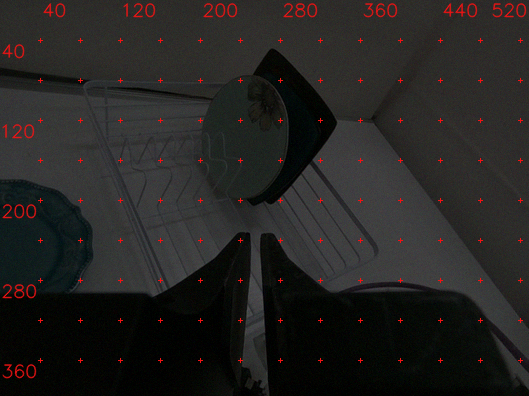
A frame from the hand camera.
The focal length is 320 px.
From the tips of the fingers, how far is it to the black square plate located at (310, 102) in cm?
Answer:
37.5 centimetres
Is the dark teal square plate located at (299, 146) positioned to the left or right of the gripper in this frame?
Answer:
right
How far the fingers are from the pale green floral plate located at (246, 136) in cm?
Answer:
38.9 centimetres
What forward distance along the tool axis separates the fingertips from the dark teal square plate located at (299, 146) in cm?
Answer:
29.1 centimetres
